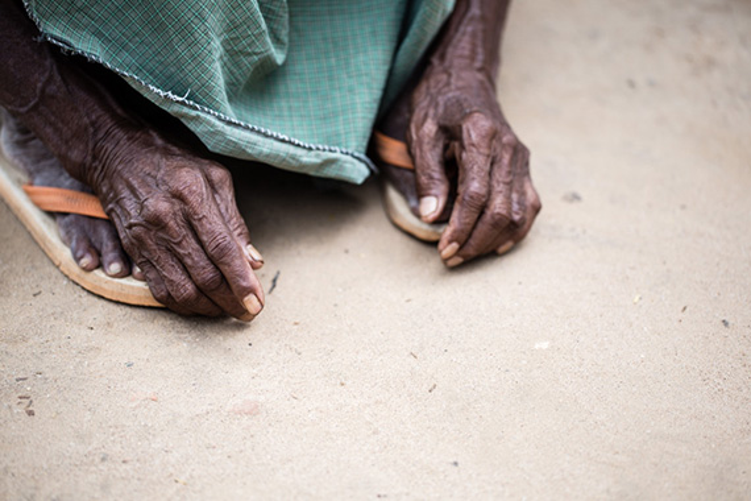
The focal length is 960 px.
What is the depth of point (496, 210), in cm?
69.2
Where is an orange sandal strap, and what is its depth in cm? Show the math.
Pixel: (65, 201)
Endpoints: (24, 190), (108, 218)
Span in pixels = √((108 - 24)² + (218 - 190)²) = 89 px
Real span ≈ 6.5 cm
Distance = focal length × real span / span in pixels = 960 × 6.5 / 89 = 70.1 cm
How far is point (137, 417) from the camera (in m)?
0.602
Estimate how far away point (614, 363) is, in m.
0.643
